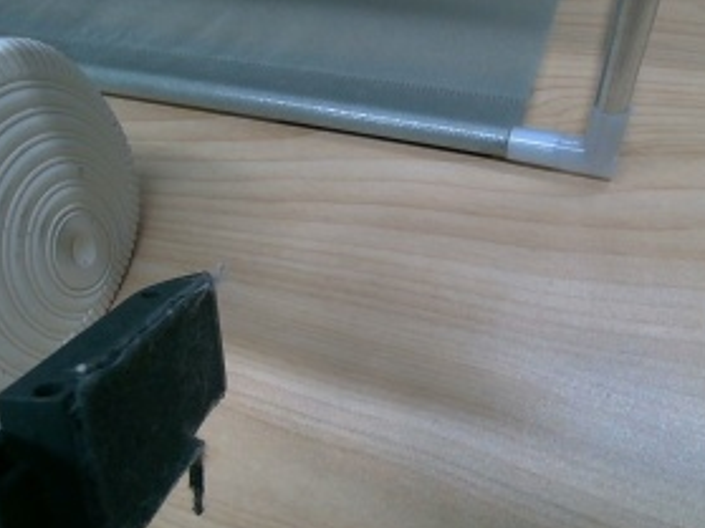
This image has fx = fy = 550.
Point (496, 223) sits 0.170 m from the camera.
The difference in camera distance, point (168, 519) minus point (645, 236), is -0.022 m.
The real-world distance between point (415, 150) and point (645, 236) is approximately 0.082 m.
